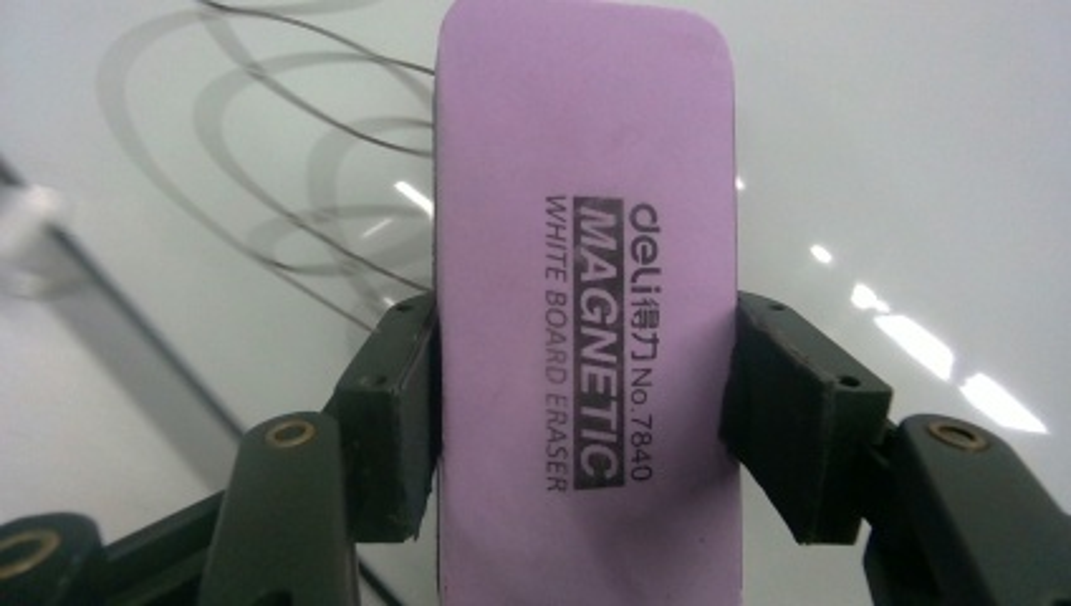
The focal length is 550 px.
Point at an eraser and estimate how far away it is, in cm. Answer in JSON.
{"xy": [584, 167], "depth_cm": 8.2}
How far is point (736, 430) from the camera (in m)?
0.087
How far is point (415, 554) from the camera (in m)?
0.114
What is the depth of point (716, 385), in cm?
8.8
